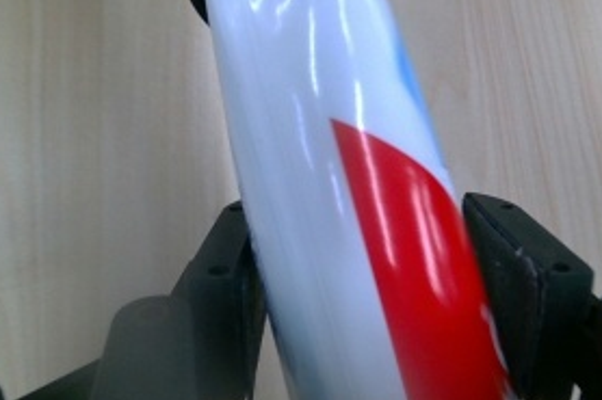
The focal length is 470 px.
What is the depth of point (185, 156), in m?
0.182
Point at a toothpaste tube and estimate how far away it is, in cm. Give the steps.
Location: (397, 372)
Edge pixels: (252, 229), (450, 180)
Apparent span = sqrt((450 - 252)^2 + (229 - 180)^2) = 204 px
Actual span ≈ 3.1 cm
Distance = focal length * actual span / apparent span = 470 * 3.1 / 204 = 7.1 cm
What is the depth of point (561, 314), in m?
0.072
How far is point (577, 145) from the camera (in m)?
0.213
